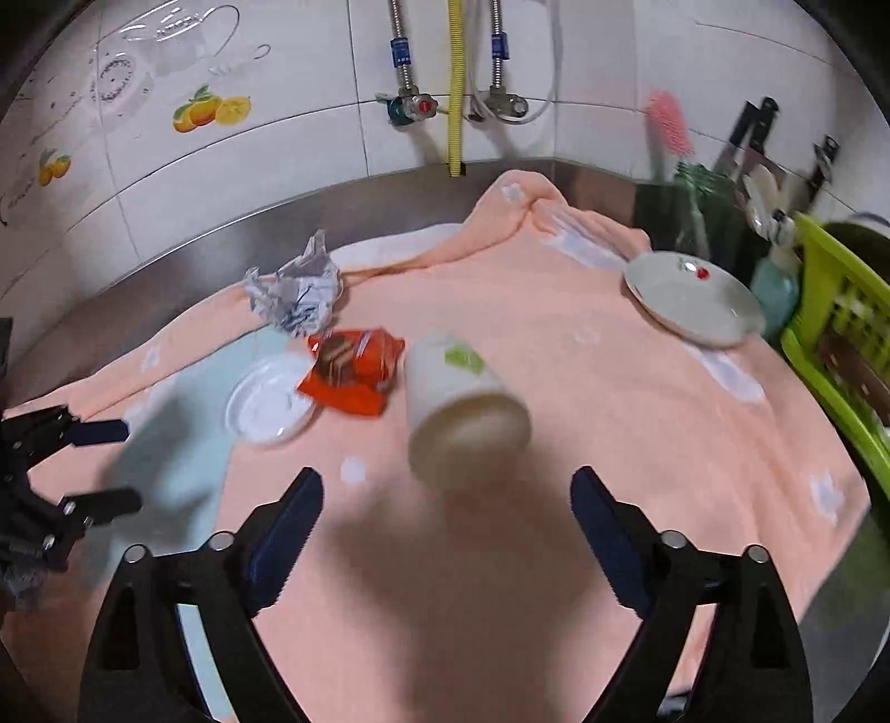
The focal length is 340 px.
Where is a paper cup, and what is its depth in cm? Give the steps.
Location: (471, 427)
Edges: (408, 413), (526, 408)
Apparent size = sqrt((526 - 408)**2 + (413 - 408)**2) = 118 px
True size ~ 6.1 cm
Depth = focal length * true size / apparent size = 340 * 6.1 / 118 = 17.6 cm
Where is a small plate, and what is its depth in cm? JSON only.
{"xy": [267, 410], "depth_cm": 24.9}
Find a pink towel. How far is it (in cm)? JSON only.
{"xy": [418, 606], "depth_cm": 15.0}
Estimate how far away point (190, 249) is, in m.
0.31
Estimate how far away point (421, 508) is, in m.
0.19
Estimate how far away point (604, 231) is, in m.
0.40
